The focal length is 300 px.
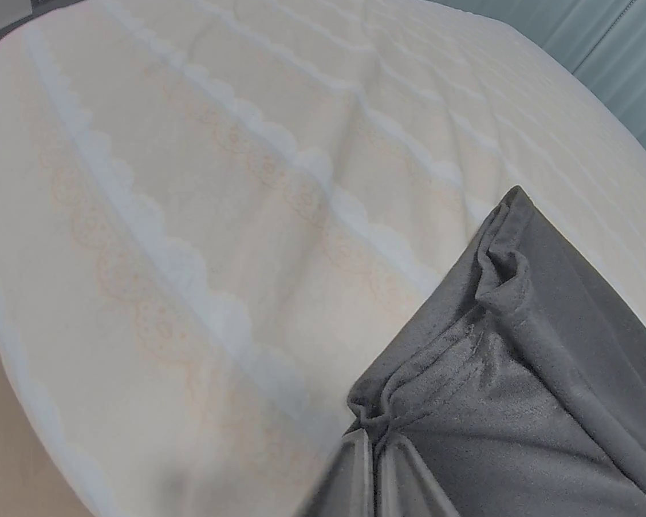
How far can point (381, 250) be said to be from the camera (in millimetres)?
136

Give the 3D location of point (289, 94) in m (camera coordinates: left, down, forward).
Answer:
(0.024, -0.105, 0.183)

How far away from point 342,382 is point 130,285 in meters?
0.086

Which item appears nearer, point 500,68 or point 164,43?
point 164,43

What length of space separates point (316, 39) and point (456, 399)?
0.987 ft

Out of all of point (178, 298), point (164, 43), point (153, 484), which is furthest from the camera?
point (164, 43)

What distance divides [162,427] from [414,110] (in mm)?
241

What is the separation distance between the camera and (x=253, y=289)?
11.3cm

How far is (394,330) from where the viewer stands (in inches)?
4.61

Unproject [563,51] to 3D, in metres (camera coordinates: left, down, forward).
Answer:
(-1.034, -0.989, 0.934)

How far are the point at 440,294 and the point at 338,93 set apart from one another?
155 millimetres

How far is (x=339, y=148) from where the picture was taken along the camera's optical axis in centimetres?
16.4

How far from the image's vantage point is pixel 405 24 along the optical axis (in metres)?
0.350

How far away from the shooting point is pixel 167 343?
0.320ft

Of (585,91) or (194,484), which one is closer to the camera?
(194,484)

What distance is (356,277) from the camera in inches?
4.95

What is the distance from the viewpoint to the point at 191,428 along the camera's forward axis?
0.282 ft

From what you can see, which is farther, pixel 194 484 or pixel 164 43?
pixel 164 43

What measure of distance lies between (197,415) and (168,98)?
167 mm

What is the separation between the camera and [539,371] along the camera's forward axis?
0.109 meters

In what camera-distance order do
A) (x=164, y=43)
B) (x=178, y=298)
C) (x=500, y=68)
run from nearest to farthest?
(x=178, y=298) → (x=164, y=43) → (x=500, y=68)

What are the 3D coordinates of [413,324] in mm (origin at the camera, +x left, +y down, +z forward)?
(-37, 27, 117)

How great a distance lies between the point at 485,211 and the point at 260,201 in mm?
134
